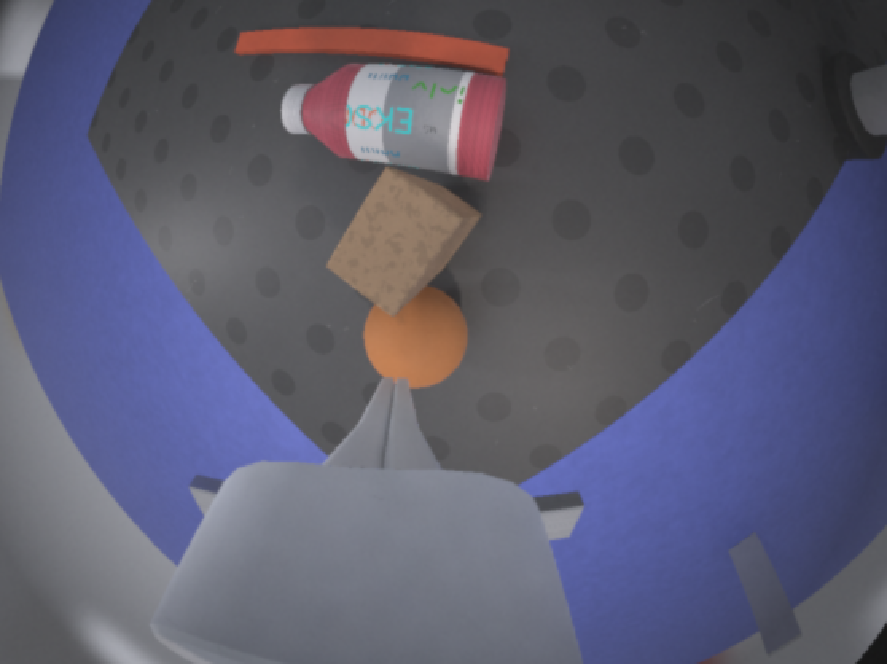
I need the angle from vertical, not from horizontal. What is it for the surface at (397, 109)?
83 degrees.
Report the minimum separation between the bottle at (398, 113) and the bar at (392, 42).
1.7 centimetres.
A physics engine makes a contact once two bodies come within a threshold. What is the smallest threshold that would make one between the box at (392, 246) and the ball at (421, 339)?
0.6 centimetres.
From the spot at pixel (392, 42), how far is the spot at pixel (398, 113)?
8.0 centimetres.
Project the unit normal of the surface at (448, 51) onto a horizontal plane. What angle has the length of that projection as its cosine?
89 degrees.
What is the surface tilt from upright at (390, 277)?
90 degrees.
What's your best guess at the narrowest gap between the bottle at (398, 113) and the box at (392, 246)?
0.6 centimetres.
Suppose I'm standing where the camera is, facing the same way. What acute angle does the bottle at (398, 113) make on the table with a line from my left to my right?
12 degrees.
